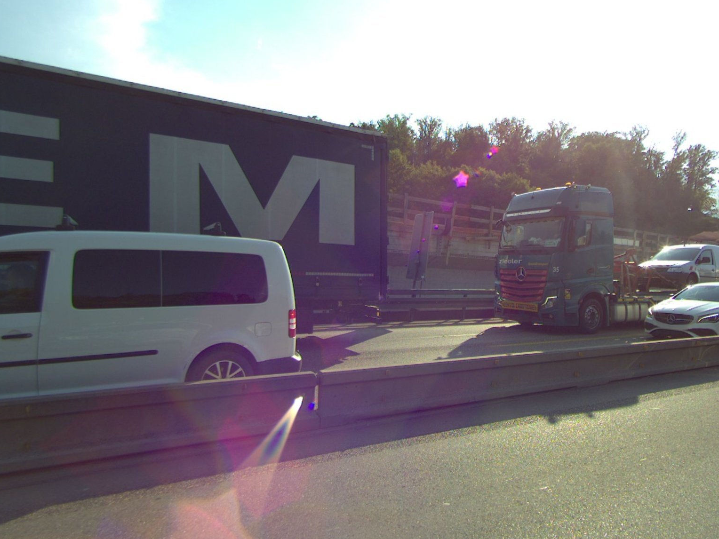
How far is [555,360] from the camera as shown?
5998mm

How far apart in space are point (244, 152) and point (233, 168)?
0.34m

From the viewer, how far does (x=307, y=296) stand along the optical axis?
17.5 feet

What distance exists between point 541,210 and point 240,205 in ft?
25.7

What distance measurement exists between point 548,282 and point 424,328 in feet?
11.0

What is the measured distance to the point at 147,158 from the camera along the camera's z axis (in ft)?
24.0

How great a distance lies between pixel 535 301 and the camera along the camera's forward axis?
1148cm

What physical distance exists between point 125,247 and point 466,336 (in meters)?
7.42

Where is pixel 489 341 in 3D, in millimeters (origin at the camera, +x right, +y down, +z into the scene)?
(2718, 1442, 9442)

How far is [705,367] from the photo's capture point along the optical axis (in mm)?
7179

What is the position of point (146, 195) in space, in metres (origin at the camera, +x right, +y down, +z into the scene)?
(-3.19, -1.07, 7.29)

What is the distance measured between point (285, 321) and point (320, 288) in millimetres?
670

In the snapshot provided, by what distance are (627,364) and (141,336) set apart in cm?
641

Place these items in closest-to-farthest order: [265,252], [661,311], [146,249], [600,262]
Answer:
[146,249], [265,252], [661,311], [600,262]

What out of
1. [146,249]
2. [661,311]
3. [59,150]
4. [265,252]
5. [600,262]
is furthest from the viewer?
[600,262]

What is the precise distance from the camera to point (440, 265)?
69.3ft

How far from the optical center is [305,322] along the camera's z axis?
17.4 feet

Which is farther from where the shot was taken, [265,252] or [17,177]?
[17,177]

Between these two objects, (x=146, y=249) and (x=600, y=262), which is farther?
(x=600, y=262)

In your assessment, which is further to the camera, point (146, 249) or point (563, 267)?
point (563, 267)

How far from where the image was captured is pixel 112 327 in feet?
14.5

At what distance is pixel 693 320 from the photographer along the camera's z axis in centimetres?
1002

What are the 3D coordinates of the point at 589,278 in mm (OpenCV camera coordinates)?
(6017, 224, 11676)
